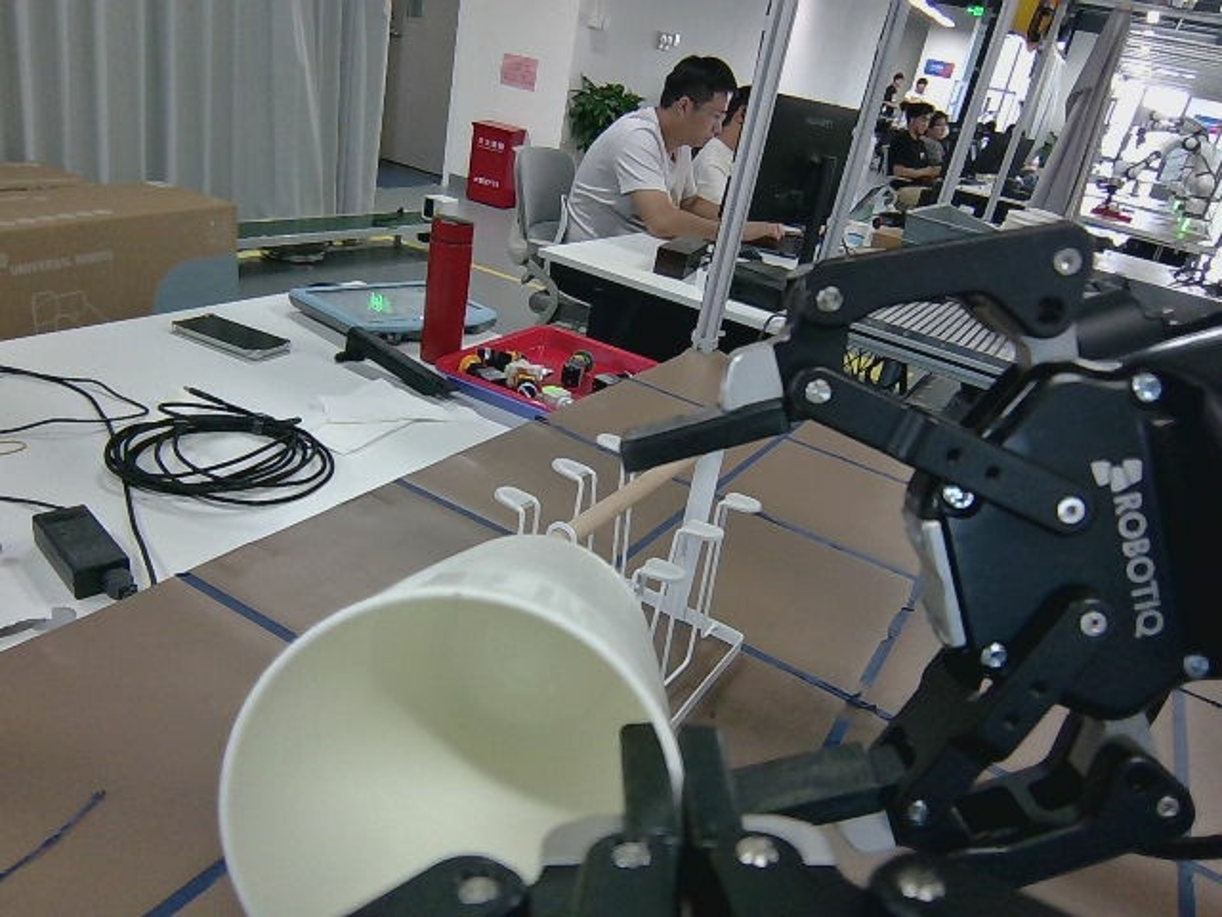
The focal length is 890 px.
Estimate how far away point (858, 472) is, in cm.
111.8
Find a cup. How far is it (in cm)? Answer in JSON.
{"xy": [440, 721], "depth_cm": 21.2}
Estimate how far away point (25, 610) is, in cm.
72.2
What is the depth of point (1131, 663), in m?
0.20
